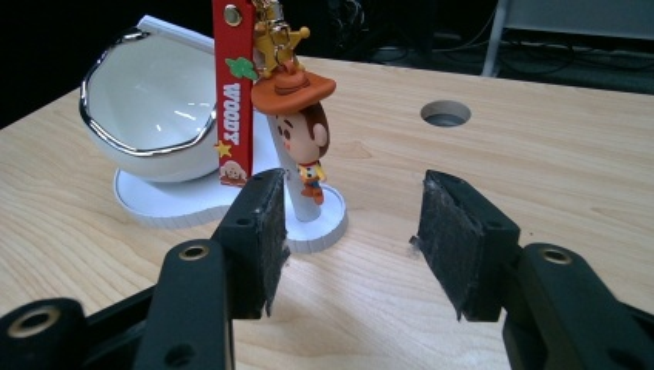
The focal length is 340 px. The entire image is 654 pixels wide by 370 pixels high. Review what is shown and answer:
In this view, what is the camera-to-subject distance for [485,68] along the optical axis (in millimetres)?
1487

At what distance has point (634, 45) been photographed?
1468 mm

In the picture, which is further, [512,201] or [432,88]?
[432,88]

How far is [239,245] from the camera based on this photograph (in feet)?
0.246

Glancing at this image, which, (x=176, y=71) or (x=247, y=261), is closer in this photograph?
(x=247, y=261)

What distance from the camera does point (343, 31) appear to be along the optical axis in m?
1.679

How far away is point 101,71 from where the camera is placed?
275 millimetres

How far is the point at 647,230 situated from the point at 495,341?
137mm

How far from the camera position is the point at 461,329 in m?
0.195

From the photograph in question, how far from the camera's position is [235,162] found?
18.5 centimetres

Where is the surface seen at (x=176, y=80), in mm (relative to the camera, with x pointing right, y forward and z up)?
(-143, 318, 99)

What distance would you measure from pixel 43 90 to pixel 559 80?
6.241ft

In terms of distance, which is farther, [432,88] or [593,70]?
[593,70]

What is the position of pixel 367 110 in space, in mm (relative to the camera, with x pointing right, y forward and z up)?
(45, 368, 82)

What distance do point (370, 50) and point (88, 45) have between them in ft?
4.161

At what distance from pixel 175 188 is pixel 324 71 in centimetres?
25.2

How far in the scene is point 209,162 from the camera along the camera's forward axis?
272 millimetres

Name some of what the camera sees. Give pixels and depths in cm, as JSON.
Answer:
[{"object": "red-strap cowboy-figure keychain", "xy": [298, 116], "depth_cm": 15.6}]
